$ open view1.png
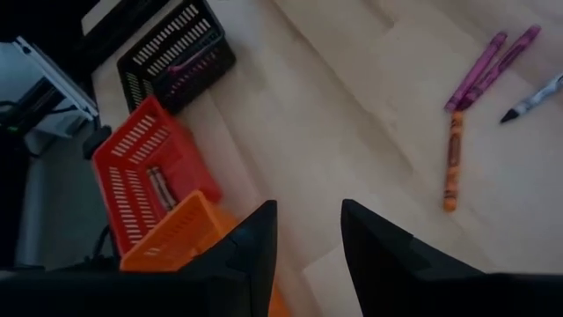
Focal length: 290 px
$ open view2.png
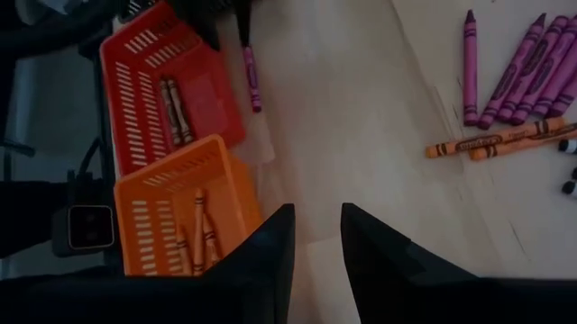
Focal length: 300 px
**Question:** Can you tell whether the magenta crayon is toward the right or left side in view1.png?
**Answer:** right

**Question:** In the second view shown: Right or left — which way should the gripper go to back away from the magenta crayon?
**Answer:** left

